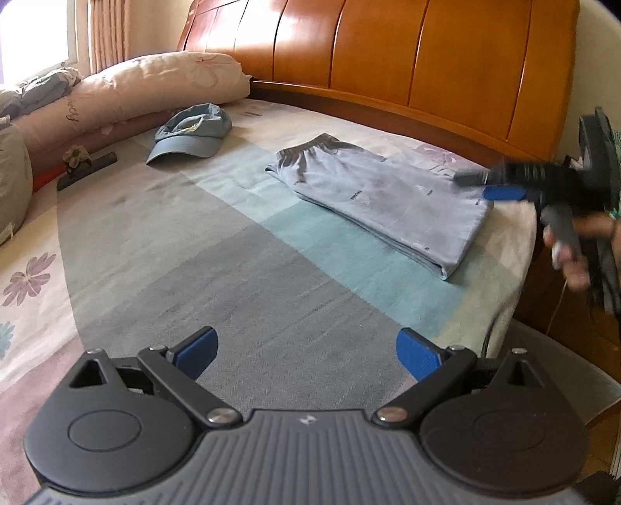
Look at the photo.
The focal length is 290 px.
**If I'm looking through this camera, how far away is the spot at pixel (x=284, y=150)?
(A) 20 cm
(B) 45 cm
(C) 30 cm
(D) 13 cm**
B

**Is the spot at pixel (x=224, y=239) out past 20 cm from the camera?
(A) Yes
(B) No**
A

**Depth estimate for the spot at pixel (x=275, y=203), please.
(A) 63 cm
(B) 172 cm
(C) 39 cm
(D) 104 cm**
C

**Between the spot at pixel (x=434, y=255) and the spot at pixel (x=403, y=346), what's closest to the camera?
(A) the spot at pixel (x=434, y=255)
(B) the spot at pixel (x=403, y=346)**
B

